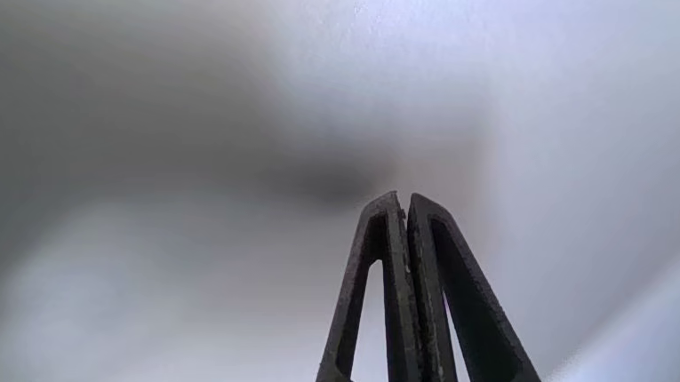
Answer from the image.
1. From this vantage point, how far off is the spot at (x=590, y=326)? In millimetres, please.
Around 536 millimetres.
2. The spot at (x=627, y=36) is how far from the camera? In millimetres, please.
Around 308 millimetres.
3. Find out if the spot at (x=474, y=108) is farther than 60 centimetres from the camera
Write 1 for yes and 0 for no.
0
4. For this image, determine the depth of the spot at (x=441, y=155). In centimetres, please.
Around 32.3 centimetres.
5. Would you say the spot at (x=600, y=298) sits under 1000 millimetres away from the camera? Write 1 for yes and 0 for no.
1
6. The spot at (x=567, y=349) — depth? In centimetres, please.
Around 55.3 centimetres.
